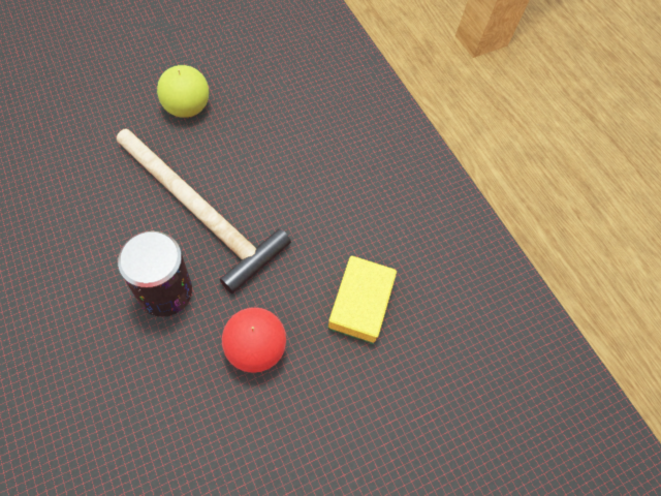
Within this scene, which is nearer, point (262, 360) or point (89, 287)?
point (262, 360)

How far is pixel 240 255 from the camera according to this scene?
764 mm

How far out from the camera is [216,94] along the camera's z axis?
0.911m

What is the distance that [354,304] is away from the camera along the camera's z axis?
72.8 cm

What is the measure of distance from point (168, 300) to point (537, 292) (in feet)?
1.645

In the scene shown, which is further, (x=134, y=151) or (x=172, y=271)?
(x=134, y=151)

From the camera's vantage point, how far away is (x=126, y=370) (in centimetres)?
69.6

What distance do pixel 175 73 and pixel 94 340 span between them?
0.407 metres

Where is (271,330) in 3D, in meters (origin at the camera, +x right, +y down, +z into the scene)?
(-0.071, 0.098, 0.666)

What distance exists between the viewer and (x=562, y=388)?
0.738 m

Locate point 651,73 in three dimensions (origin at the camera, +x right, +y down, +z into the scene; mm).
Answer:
(1098, -597, 1987)

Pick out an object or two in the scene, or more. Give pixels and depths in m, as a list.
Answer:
- can [156, 273]: 0.641 m
- hammer [210, 217]: 0.777 m
- sponge [362, 300]: 0.732 m

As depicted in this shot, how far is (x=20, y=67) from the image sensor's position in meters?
0.903

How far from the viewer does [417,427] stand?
27.48 inches

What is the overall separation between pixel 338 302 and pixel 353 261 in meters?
0.063

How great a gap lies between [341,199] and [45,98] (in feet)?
1.663

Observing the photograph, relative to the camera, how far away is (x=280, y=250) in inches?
30.48
